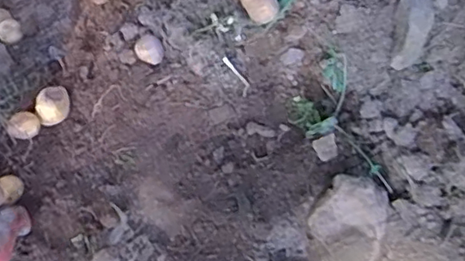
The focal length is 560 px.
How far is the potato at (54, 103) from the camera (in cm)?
38.2
